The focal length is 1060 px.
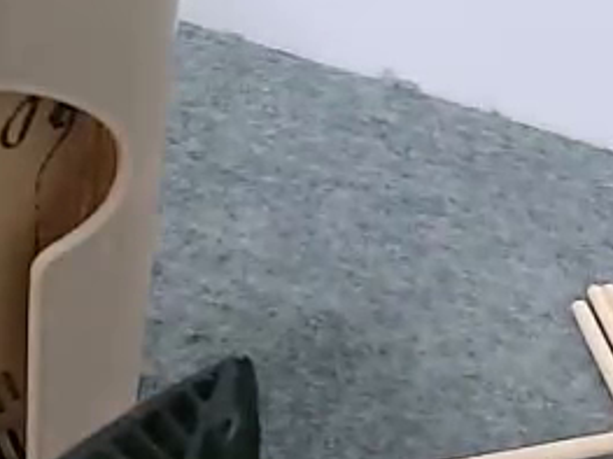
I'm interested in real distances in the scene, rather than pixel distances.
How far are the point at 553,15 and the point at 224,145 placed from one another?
154 mm

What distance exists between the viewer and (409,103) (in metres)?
0.45

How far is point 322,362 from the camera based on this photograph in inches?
12.37

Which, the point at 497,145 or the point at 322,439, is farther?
the point at 497,145

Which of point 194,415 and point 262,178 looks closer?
point 194,415

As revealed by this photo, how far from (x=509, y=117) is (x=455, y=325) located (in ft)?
0.54

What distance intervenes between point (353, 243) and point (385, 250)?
0.038 ft

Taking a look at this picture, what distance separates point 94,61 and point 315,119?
283 mm

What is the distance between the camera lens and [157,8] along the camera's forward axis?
0.509 ft

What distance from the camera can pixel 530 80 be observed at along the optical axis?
463mm

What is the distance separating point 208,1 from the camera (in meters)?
0.50

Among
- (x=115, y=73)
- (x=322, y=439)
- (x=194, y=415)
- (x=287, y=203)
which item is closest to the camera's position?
(x=194, y=415)

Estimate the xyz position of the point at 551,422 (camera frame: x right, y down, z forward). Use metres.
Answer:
(0.070, 0.056, 0.308)

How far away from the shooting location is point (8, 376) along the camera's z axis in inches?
7.34

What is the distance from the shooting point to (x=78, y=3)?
0.468ft

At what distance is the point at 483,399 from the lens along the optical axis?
31.1 cm

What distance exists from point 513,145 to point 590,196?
0.04 metres

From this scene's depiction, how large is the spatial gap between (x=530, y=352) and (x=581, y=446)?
0.144 ft

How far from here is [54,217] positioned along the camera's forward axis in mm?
174

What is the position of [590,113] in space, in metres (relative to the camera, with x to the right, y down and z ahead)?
(0.125, -0.051, 0.461)

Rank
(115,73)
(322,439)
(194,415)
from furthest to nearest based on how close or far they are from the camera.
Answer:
(322,439)
(115,73)
(194,415)

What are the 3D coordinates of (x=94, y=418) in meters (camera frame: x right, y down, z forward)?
(-0.038, 0.034, 0.194)

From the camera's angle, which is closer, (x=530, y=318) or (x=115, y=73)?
(x=115, y=73)
